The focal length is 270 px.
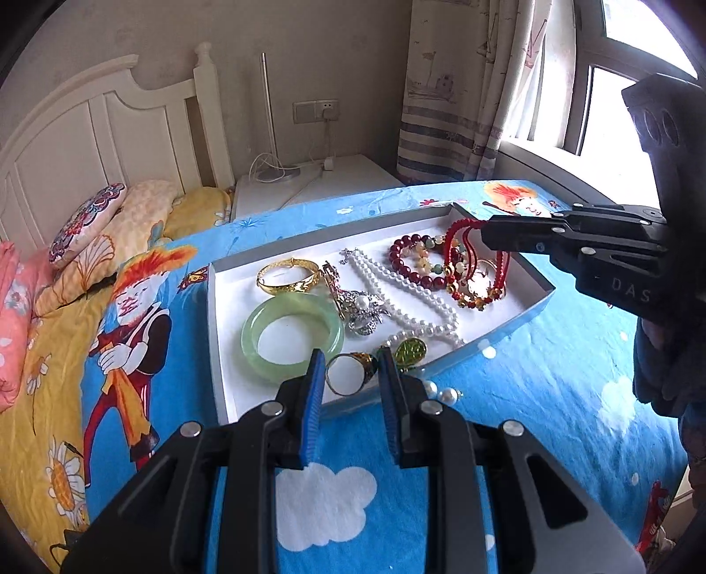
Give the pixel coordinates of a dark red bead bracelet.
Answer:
[399,261]

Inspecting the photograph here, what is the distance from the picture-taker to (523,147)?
520mm

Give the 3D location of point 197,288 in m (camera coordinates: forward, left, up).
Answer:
(0.261, 0.168, 0.002)

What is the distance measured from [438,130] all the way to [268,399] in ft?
2.803

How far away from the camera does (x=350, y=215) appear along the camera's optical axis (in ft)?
1.161

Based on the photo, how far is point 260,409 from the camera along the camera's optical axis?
0.076 meters

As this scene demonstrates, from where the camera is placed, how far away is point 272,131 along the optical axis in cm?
80.2

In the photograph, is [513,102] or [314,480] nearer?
[314,480]

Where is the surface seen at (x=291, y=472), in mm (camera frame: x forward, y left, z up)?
(140, 38, -114)

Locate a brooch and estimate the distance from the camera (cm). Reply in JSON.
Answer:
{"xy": [364, 311], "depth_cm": 22.0}

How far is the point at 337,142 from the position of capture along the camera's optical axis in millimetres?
977

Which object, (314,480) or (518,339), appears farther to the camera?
(518,339)

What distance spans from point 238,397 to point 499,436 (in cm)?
17.1

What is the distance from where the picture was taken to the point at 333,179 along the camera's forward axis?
2.681 feet

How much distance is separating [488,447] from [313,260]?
9.67 inches

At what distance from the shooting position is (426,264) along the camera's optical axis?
0.262 m

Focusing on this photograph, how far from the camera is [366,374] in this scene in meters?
0.122

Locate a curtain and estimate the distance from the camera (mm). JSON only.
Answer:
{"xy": [446, 88], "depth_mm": 624}

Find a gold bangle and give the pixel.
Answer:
(289, 276)

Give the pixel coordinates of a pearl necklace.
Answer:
[411,287]

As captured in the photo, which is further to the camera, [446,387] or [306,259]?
[306,259]

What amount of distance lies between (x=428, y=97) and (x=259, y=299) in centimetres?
79.8

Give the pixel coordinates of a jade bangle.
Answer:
[252,340]
